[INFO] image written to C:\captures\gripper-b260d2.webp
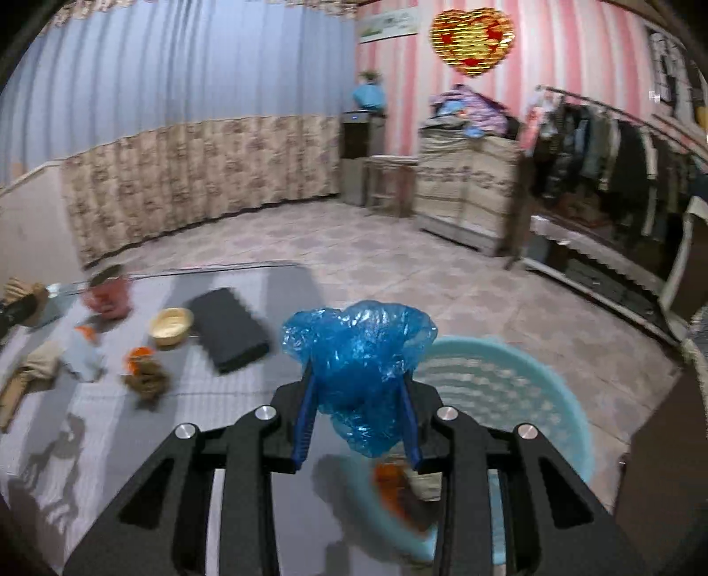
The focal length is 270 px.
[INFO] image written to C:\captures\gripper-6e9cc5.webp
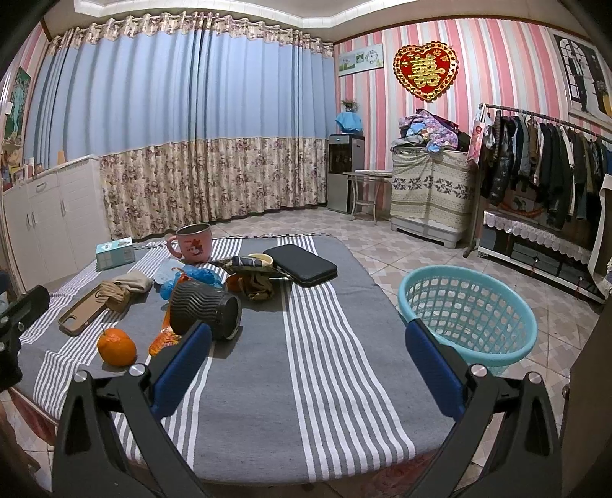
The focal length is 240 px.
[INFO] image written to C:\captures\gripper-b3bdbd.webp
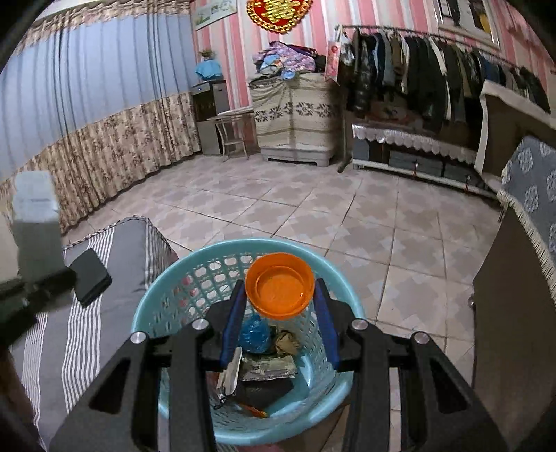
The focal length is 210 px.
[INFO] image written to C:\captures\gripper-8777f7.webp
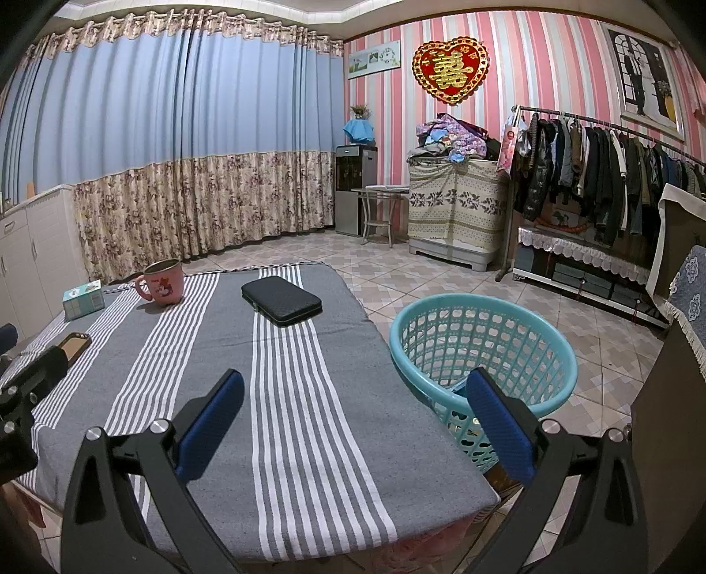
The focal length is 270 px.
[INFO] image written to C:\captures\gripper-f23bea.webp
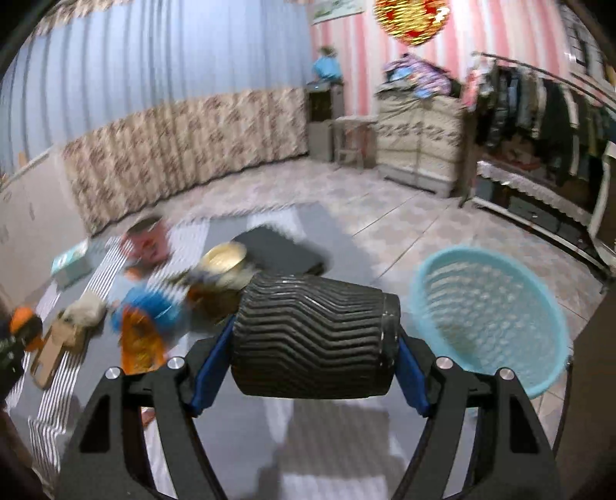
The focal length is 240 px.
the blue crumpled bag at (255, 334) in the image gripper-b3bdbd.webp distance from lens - 0.32 meters
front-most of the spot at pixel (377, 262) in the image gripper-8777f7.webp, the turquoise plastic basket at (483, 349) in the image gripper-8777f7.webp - the turquoise plastic basket at (483, 349) in the image gripper-8777f7.webp
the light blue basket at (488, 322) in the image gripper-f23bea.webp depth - 0.31 meters
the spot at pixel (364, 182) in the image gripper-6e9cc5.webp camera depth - 2.73 meters
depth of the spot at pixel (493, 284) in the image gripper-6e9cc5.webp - 0.34 meters
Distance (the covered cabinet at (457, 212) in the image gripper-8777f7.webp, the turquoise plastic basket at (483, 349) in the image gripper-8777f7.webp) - 1.77 meters
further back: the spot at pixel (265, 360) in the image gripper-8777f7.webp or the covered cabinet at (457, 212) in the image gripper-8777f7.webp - the covered cabinet at (457, 212) in the image gripper-8777f7.webp
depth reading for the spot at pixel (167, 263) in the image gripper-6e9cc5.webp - 0.38 meters
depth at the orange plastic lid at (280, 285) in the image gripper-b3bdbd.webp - 0.12 meters
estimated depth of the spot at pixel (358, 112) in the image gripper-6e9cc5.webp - 2.70 meters
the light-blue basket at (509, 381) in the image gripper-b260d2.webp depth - 0.29 meters
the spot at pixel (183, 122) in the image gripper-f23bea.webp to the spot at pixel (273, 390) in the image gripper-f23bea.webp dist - 2.52 meters
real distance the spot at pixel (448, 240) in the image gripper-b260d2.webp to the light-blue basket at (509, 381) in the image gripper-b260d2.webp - 1.90 meters
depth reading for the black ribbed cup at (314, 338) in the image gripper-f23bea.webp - 0.09 meters
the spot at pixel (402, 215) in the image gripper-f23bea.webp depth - 1.50 meters
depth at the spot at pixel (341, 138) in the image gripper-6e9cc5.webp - 2.71 meters
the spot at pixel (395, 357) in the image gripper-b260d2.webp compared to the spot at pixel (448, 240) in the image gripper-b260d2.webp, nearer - the spot at pixel (395, 357) in the image gripper-b260d2.webp
